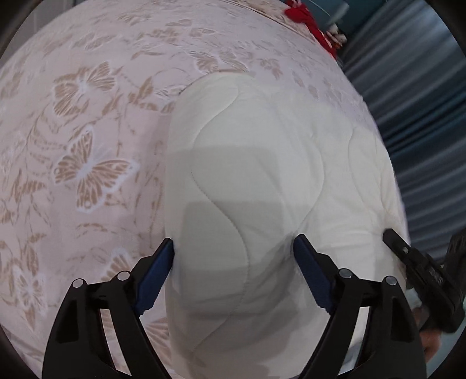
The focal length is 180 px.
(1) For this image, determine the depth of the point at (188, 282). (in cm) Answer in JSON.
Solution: {"result_cm": 9.5}
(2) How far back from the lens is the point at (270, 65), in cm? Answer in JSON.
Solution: {"result_cm": 40.6}
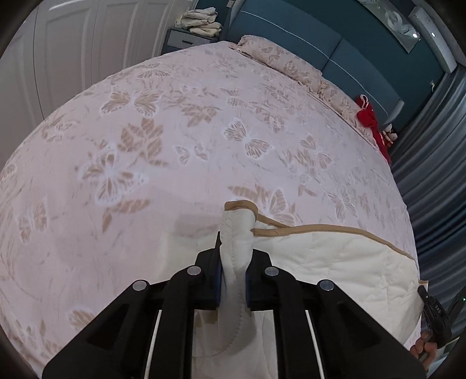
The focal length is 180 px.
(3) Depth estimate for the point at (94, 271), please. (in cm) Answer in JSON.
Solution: {"result_cm": 15.2}
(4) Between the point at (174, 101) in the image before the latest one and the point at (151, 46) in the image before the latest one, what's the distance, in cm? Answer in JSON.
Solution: {"result_cm": 19.0}
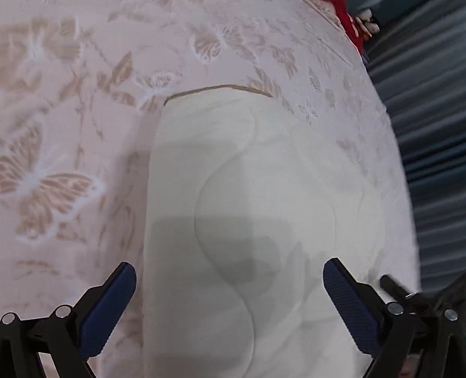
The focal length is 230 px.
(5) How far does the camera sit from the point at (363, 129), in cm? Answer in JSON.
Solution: {"result_cm": 61.6}
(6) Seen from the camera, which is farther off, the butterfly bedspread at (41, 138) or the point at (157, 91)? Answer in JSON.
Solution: {"result": "point at (157, 91)"}
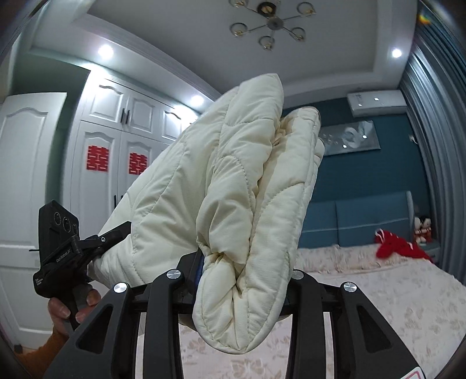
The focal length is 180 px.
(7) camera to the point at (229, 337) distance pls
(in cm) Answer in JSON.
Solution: {"result_cm": 6.1}
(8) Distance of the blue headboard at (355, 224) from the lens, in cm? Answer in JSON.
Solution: {"result_cm": 157.1}
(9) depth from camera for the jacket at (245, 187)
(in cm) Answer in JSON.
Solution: {"result_cm": 9.7}
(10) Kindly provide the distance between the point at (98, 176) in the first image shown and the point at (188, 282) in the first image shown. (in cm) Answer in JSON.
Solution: {"result_cm": 15.6}
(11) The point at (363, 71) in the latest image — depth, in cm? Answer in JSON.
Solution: {"result_cm": 139.8}
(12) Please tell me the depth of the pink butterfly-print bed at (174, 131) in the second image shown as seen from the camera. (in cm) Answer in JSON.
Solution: {"result_cm": 33.0}
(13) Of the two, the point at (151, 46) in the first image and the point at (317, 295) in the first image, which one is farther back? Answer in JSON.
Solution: {"result": "point at (151, 46) in the first image"}
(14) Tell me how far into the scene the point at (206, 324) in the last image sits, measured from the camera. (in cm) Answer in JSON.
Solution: {"result_cm": 6.5}
